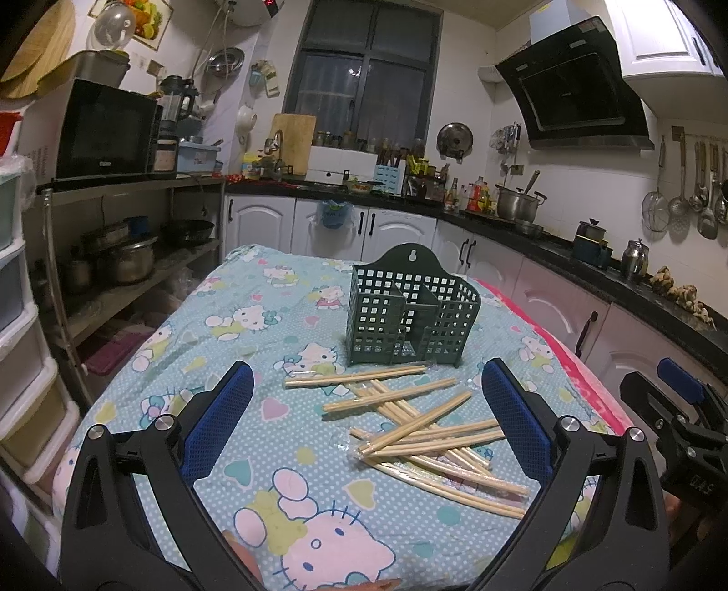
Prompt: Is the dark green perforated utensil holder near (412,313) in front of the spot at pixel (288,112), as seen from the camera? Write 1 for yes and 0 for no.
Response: 1

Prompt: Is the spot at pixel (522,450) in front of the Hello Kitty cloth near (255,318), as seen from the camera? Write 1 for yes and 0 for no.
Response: 1

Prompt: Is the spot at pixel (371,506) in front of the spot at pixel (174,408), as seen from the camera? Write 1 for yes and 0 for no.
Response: 1

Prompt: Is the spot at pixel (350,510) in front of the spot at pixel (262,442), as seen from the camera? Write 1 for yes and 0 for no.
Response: 1

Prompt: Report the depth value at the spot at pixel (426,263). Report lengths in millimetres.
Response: 417 mm.

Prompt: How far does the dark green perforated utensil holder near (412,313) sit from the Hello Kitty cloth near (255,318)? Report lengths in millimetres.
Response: 257 mm.

